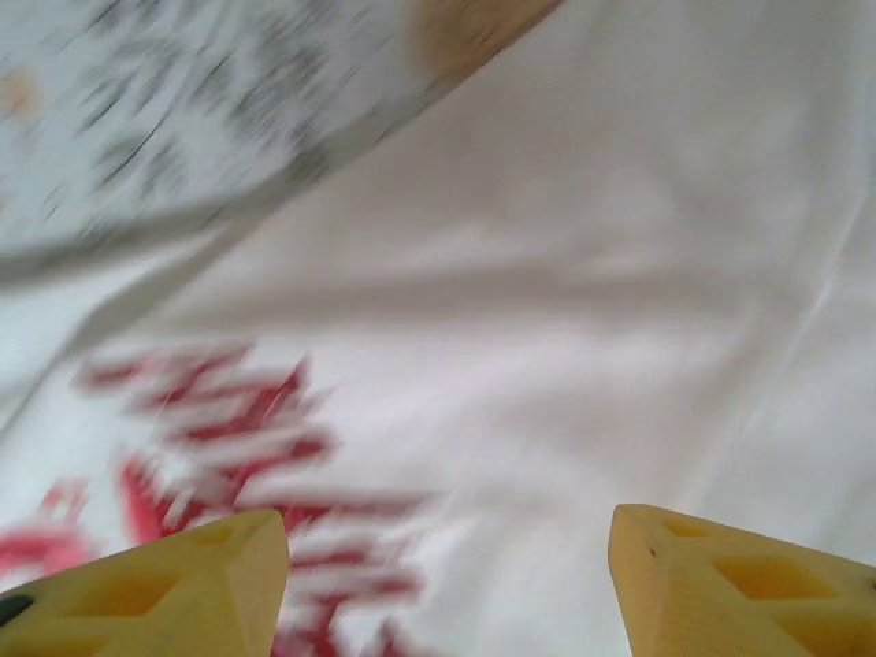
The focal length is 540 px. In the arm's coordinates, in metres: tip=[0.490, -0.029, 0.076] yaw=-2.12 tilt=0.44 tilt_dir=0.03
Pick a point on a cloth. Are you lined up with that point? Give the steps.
Cloth: at (582, 297)
Where the gripper would land: (498, 439)
Error right in the image: about 0.023 m
Error up in the image: about 0.040 m
Image right, in the arm's axes = (cos(yaw), sin(yaw)) = (cos(-2.12), sin(-2.12)) = (-0.522, -0.853)
Image up, in the arm's axes = (-sin(yaw), cos(yaw)) = (0.853, -0.522)
Move = error right * image right + error up * image up = 0.023 * (-0.522, -0.853) + 0.040 * (0.853, -0.522) = (0.022, -0.040) m
Goal = tip + move = (0.490, -0.029) + (0.022, -0.040) = (0.512, -0.069) m
Distance to move = sqrt(0.022^2 + (-0.040)^2) = 0.046 m
Lined up (within 0.02 m)? 0.046 >= 0.02, so no
